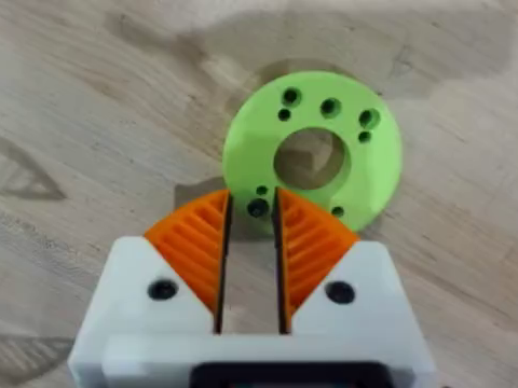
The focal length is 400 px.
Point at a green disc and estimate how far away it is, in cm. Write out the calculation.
Location: (375, 174)
Edges: (223, 155), (402, 148)
Size in pixels = sqrt((402 - 223)^2 + (155 - 148)^2) = 179 px
Physical size ≈ 8.7 cm
Depth = focal length * physical size / size in pixels = 400 * 8.7 / 179 = 19.4 cm
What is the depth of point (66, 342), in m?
0.259
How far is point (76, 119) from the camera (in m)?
0.213
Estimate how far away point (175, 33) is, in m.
0.198
